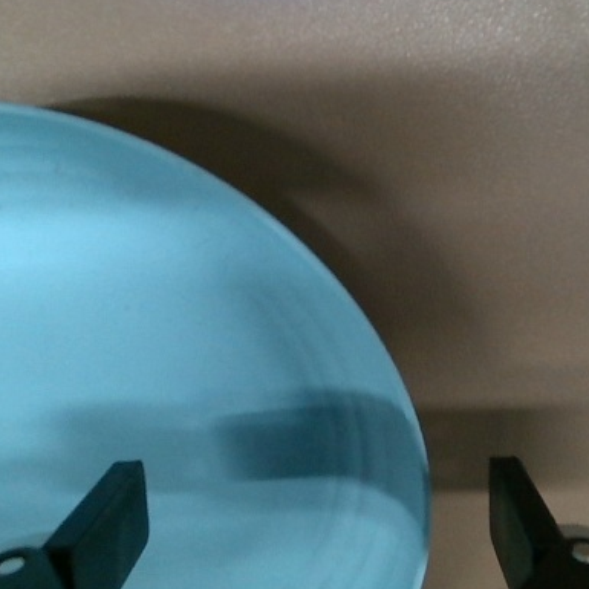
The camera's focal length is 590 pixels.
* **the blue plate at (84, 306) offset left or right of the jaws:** left by 2.4 inches
